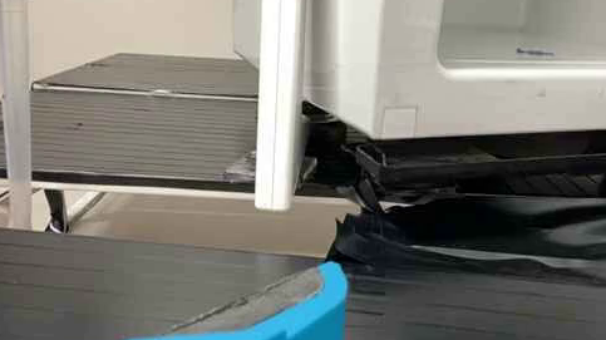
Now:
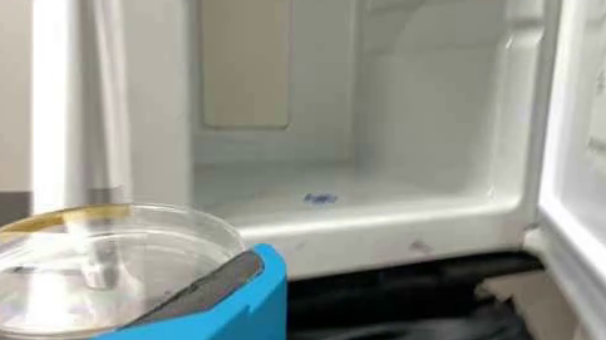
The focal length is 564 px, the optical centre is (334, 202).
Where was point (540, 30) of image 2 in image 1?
out of view
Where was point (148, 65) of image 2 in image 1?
out of view
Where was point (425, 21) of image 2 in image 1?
out of view
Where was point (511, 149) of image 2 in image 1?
out of view
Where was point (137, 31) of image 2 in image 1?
out of view
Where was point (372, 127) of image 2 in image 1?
out of view
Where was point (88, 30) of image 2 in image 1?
out of view
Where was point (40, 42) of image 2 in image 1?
out of view
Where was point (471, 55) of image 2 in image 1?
out of view
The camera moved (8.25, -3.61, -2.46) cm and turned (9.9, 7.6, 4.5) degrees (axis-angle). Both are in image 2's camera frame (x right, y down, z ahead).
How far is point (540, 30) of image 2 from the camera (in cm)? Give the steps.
Same point in image 1: out of view, so can't triangulate
Depth by eye ≈ 39.1 cm
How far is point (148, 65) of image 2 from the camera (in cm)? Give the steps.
Same point in image 1: out of view, so can't triangulate
Depth by eye ≈ 27.7 cm
